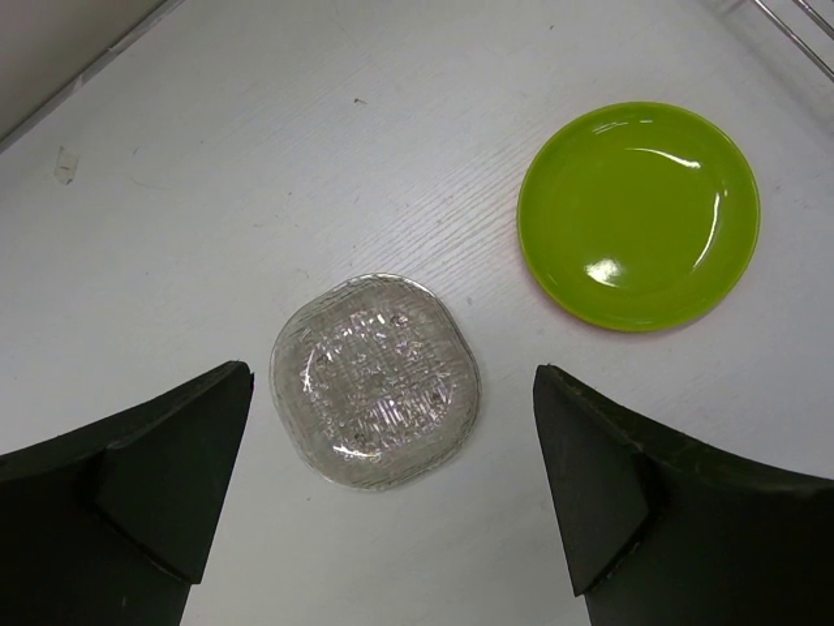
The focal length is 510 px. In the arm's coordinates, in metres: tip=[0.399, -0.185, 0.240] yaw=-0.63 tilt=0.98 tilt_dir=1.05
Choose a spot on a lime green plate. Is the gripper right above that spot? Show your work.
Lime green plate: at (639, 202)
Spot straight below the gripper: (450, 368)
Error right in the picture ≈ 0.129 m
Error up in the picture ≈ 0.111 m
Picture right, in the arm's axes = (cos(yaw), sin(yaw)) = (cos(-0.63), sin(-0.63)) = (0.808, -0.589)
Picture up, in the arm's axes = (-sin(yaw), cos(yaw)) = (0.589, 0.808)
Move = error right · picture right + error up · picture up = 0.129 · (0.808, -0.589) + 0.111 · (0.589, 0.808) = (0.170, 0.014) m
New position = tip + move = (0.399, -0.185) + (0.170, 0.014) = (0.569, -0.171) m
Length of the move = √(0.170² + 0.014²) = 0.171 m
Lined up (within 0.02 m)? 0.171 ≥ 0.02, so no
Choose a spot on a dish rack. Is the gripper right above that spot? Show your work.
Dish rack: at (783, 26)
Spot straight below the gripper: (450, 368)
Error right in the picture ≈ 0.222 m
Error up in the picture ≈ 0.225 m
Picture right, in the arm's axes = (cos(yaw), sin(yaw)) = (cos(-0.63), sin(-0.63)) = (0.808, -0.589)
Picture up, in the arm's axes = (-sin(yaw), cos(yaw)) = (0.589, 0.808)
Move = error right · picture right + error up · picture up = 0.222 · (0.808, -0.589) + 0.225 · (0.589, 0.808) = (0.312, 0.051) m
New position = tip + move = (0.399, -0.185) + (0.312, 0.051) = (0.711, -0.134) m
Length of the move = √(0.312² + 0.051²) = 0.316 m
Lined up (within 0.02 m)? 0.316 ≥ 0.02, so no
